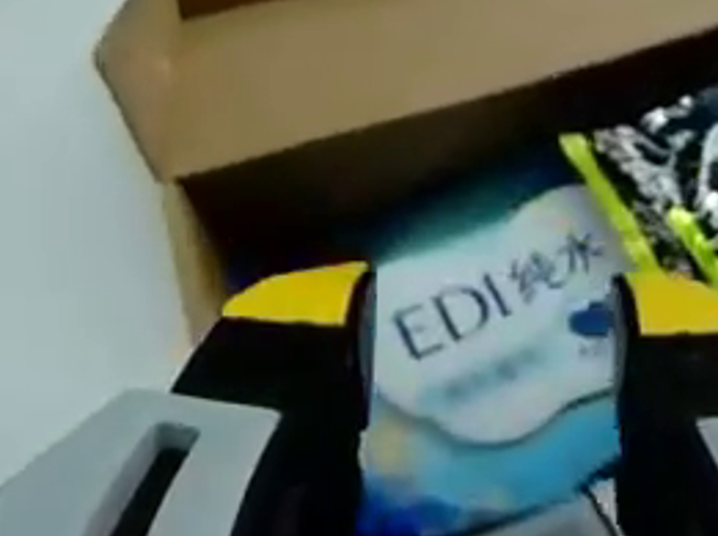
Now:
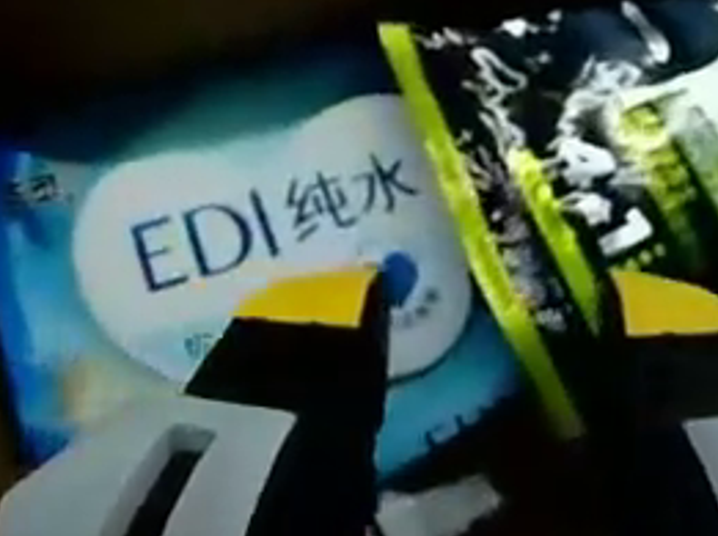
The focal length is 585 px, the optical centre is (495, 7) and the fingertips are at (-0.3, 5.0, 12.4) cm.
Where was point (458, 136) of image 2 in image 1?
[630, 207]
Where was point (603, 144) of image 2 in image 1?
out of view
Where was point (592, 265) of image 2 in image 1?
out of view
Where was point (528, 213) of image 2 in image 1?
[689, 255]
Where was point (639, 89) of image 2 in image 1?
out of view
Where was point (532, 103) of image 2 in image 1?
[679, 172]
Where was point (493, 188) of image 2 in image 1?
[660, 240]
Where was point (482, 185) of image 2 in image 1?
[653, 240]
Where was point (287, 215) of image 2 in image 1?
[512, 286]
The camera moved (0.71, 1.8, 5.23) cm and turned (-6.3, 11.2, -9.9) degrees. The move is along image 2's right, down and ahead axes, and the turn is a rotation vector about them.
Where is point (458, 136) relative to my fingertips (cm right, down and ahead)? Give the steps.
In image 1: (630, 207)
Lens distortion: too large to triangulate
Depth ~ 14.2 cm
Right of the camera = (x - centre x) * depth / focal length = (458 - 495) * 14.2 / 585 = -0.9 cm
Down from the camera = (y - centre y) * depth / focal length = (136 - 7) * 14.2 / 585 = 3.1 cm
From the fingertips = (right, down, depth) - fingertips = (-0.9, 3.1, 14.2) - (-0.3, 5.0, 12.4) = (-0.6, -1.9, 1.8) cm
Between the fingers? no
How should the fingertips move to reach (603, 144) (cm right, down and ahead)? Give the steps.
In image 1: out of view, so can't triangulate
Depth ~ 15.8 cm
Right of the camera = (x - centre x) * depth / focal length = (603 - 495) * 15.8 / 585 = 2.9 cm
Down from the camera = (y - centre y) * depth / focal length = (144 - 7) * 15.8 / 585 = 3.7 cm
From the fingertips = (right, down, depth) - fingertips = (2.9, 3.7, 15.8) - (-0.3, 5.0, 12.4) = (3.2, -1.3, 3.4) cm
Between the fingers? no
